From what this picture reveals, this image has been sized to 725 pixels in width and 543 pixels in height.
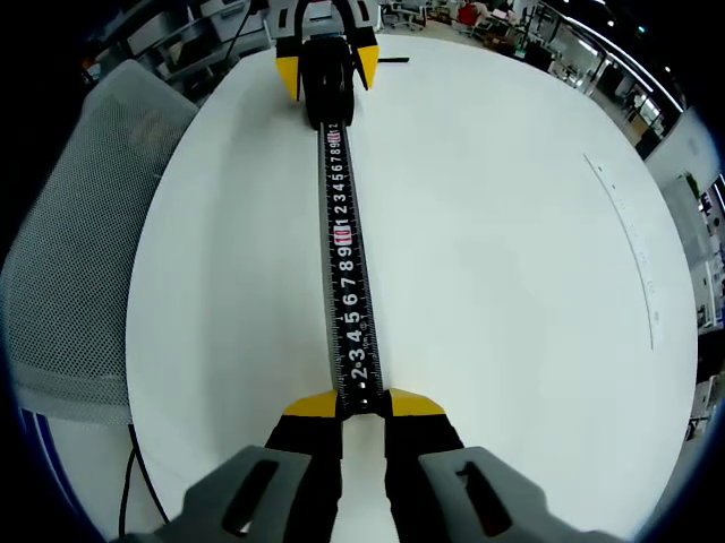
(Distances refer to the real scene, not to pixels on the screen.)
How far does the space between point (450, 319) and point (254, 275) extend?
0.129m

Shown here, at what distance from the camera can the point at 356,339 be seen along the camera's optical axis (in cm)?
11.9

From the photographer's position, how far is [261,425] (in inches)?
4.61

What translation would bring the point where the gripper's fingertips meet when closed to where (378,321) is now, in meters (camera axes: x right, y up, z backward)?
(0.003, 0.037, -0.013)

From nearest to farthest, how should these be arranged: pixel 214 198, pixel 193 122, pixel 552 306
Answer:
pixel 552 306
pixel 214 198
pixel 193 122

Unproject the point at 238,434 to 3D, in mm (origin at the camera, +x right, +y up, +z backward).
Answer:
(-82, -100, -114)

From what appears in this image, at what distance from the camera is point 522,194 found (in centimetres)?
17.2

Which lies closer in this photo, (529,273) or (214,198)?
(529,273)

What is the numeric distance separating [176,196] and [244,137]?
9.4 cm

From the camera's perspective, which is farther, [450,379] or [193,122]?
[193,122]

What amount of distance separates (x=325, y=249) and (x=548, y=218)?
0.194 metres

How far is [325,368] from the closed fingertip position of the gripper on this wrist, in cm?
3.0

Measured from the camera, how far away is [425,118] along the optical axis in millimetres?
201

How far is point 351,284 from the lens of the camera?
130 mm

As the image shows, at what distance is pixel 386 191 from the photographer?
0.168 m

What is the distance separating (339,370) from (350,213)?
0.093 metres

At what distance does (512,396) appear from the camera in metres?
0.122

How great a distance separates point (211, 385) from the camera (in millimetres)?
124

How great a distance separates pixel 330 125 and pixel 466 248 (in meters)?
0.155

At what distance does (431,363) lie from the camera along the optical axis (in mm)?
131

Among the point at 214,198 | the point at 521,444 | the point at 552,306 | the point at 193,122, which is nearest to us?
the point at 521,444

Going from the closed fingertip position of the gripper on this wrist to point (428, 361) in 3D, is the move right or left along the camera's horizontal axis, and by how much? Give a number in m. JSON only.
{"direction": "right", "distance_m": 0.032}

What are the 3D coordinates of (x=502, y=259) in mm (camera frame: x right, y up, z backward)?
(97, 15, -151)

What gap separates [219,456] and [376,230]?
7.70 inches

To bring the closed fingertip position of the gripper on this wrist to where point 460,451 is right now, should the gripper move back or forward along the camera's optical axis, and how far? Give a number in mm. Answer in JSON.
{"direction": "back", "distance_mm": 71}

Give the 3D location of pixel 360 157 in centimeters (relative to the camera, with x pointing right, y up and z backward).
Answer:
(-0.5, 10.1, -17.9)

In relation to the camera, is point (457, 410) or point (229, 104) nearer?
point (457, 410)
